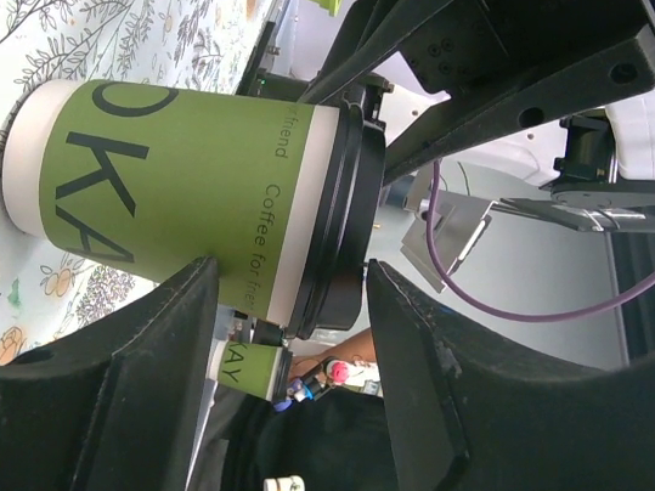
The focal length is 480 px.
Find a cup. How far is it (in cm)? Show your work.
Pixel: (139, 178)
Opposite edges: (2, 168), (370, 229)
Size in the image = √((370 − 2)² + (229 − 168)²) = 373 px
Actual size ≈ 12.0 cm
Distance from the camera = focal length × actual size ÷ size in the image = 480 × 12.0 ÷ 373 = 15.4 cm
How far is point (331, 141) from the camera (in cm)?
14.6
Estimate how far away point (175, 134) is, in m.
0.149
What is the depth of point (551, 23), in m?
0.183
